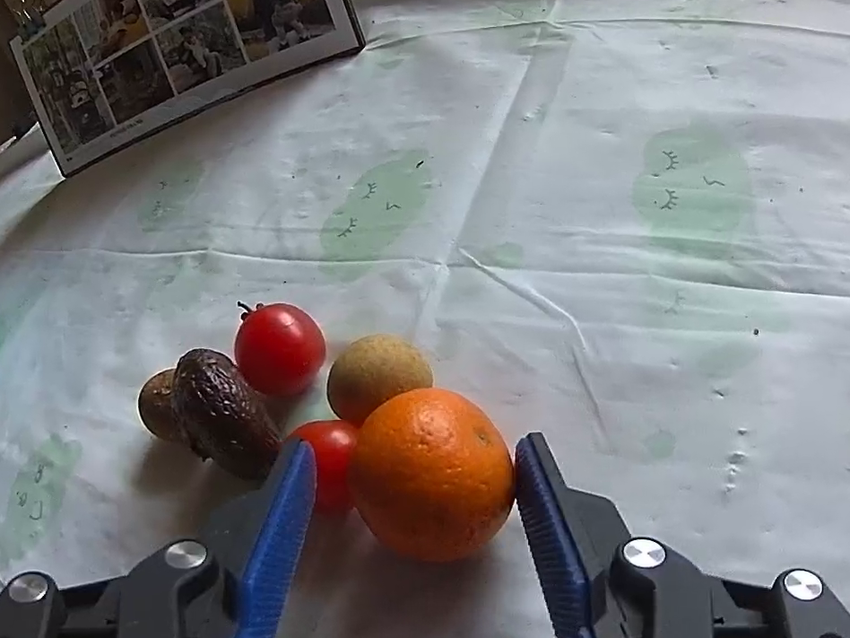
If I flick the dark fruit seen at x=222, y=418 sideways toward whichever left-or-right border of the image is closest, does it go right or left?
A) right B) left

B) left

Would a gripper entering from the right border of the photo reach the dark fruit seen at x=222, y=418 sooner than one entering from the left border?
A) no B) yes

A) no

